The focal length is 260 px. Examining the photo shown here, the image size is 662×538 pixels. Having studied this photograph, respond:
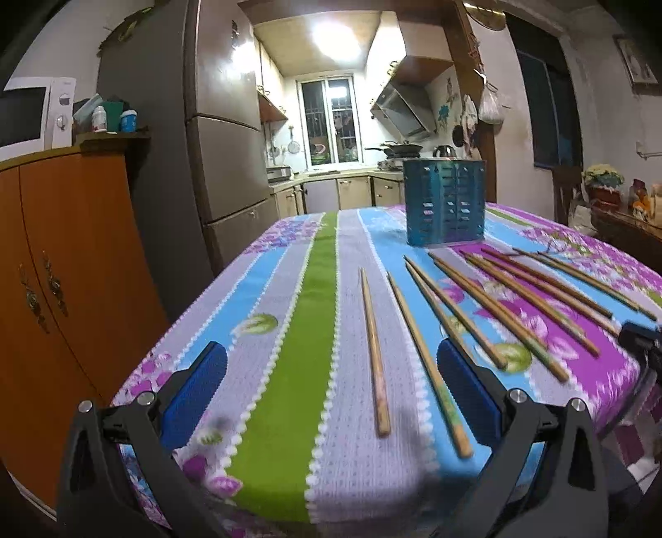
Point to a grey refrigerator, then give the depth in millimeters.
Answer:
(215, 145), 681 millimeters

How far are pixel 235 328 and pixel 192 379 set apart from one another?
6.30 inches

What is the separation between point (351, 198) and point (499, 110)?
2060 mm

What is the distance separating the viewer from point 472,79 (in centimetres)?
103.1

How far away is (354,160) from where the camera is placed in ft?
10.82

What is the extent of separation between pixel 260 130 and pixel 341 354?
1.19 m

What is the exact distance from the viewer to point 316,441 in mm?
116

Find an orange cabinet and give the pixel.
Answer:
[62, 269]

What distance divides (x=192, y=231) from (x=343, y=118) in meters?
3.16

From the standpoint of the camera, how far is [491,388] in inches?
2.69

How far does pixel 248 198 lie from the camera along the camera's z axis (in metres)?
0.93

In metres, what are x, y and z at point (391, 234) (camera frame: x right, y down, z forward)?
(0.112, -0.076, 0.464)

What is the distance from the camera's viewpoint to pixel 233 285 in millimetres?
333

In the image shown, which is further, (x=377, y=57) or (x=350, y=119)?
(x=350, y=119)

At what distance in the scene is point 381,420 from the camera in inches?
4.78

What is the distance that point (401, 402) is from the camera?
5.30 inches

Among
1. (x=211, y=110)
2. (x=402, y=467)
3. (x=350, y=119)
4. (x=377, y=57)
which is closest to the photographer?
(x=402, y=467)

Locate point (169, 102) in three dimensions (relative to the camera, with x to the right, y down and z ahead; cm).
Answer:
(-52.3, -55.2, 54.6)

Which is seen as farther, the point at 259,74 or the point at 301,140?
the point at 301,140
